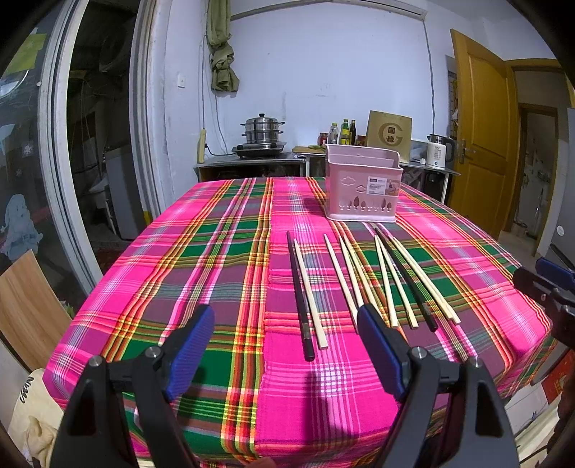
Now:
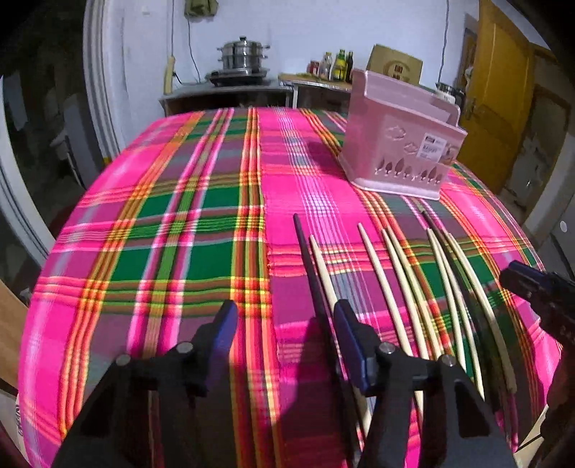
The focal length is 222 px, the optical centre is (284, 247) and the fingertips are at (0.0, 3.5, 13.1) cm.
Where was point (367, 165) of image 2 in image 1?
[334, 205]
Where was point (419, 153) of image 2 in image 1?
[368, 191]
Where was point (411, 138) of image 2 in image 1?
[359, 182]
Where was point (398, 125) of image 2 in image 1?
[348, 175]
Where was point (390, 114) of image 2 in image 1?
[342, 169]
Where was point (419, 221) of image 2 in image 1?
[370, 233]
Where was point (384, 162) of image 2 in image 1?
[346, 201]
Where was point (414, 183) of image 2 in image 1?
[371, 213]
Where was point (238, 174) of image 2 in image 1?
[257, 215]
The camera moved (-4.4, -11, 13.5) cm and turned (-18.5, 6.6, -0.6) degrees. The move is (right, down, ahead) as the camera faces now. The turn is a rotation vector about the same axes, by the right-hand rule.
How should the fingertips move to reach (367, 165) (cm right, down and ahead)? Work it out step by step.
Match in image 1: (334, 205)
Lens distortion: too large to triangulate
Estimated depth ≈ 23.0 cm
Right of the camera ≈ 9.5 cm
Down from the camera ≈ -9.5 cm
From the fingertips = (right, down, depth) − fingertips = (9.5, -9.5, 23.0) − (0.0, 3.5, 13.1) = (9.5, -13.0, 9.9) cm
Is that point where the fingertips would close? no
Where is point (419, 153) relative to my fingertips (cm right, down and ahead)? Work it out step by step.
Match in image 1: (368, 191)
Lens distortion: too large to triangulate
Estimated depth ≈ 20.8 cm
Right of the camera ≈ 16.0 cm
Down from the camera ≈ -11.1 cm
From the fingertips = (right, down, depth) − fingertips = (16.0, -11.1, 20.8) − (0.0, 3.5, 13.1) = (16.0, -14.6, 7.7) cm
Is that point where the fingertips would close? no
